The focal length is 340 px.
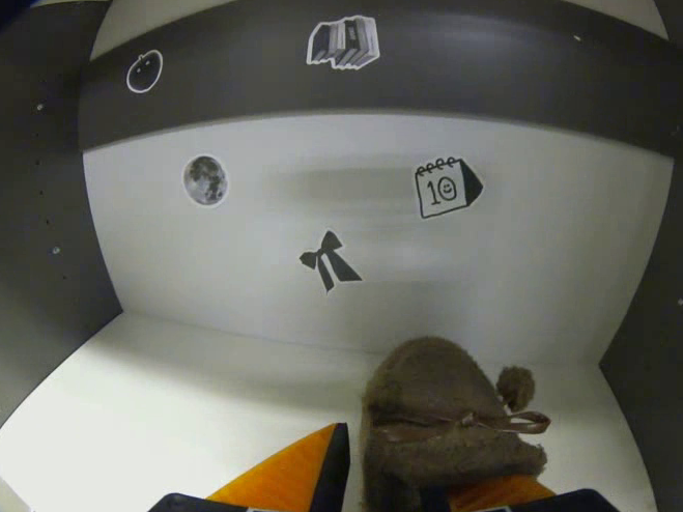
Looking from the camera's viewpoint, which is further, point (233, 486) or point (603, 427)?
point (603, 427)

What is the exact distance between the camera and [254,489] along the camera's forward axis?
7.8 cm

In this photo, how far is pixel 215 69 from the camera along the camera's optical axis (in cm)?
19.1

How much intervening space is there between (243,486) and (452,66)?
9.84 inches

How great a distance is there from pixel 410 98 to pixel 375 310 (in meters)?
0.169

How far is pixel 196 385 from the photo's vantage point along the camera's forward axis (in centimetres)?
22.7

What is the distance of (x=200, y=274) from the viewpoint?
266mm

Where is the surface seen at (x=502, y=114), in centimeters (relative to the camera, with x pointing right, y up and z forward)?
(9.3, 10.0, 16.6)

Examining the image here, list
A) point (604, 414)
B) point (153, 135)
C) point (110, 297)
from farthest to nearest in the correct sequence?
point (110, 297)
point (153, 135)
point (604, 414)

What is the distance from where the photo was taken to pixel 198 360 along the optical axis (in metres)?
0.257

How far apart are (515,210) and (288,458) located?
19.9 cm

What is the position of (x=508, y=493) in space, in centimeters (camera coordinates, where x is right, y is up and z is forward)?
(4.8, -8.0, 6.4)

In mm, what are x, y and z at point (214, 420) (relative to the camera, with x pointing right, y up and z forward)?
(-94, -127, 194)

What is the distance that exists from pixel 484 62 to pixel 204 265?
0.871 ft

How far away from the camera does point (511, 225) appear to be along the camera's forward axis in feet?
0.631

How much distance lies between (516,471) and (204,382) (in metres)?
0.231

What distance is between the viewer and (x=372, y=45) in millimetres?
166

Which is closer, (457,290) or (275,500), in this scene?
(275,500)

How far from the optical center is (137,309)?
31.0 cm

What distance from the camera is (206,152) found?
8.62 inches

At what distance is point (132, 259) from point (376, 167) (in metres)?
0.251

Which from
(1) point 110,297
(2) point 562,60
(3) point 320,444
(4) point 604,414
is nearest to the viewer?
(3) point 320,444

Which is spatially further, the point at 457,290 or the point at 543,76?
the point at 457,290
